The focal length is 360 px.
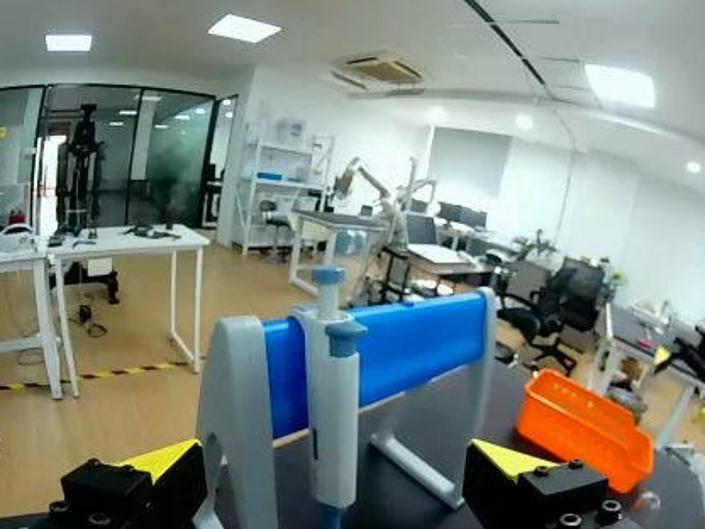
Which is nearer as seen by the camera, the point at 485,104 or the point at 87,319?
the point at 87,319

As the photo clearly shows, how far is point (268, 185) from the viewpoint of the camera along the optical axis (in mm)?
4626

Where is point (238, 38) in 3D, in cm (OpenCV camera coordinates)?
(-115.2, -246.6, 315.8)

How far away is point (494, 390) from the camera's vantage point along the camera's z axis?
27.39 inches

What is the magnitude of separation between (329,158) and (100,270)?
3459mm

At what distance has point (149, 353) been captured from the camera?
73.28 inches

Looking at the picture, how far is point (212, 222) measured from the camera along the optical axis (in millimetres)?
5599

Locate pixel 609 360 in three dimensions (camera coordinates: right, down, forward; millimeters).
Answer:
(1394, 456, 1532)

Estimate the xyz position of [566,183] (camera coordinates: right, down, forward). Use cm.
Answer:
(317.0, -129.4, 460.1)

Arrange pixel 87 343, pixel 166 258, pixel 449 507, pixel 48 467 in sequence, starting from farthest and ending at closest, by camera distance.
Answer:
pixel 166 258, pixel 87 343, pixel 48 467, pixel 449 507

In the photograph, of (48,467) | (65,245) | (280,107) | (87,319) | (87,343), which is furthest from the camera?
(280,107)

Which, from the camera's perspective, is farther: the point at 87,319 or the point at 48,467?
the point at 87,319

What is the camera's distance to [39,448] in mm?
922

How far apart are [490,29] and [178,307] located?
10.863 feet

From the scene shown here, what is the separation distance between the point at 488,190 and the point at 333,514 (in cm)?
600.8

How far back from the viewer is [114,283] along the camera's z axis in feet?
7.85

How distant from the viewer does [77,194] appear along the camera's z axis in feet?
6.96

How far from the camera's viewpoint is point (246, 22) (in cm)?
278.1

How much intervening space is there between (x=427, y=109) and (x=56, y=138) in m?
5.50

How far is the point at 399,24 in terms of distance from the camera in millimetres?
2619

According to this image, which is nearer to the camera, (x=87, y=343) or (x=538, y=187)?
(x=87, y=343)

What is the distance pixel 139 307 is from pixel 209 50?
327.2 cm

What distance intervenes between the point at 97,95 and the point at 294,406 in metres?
5.80
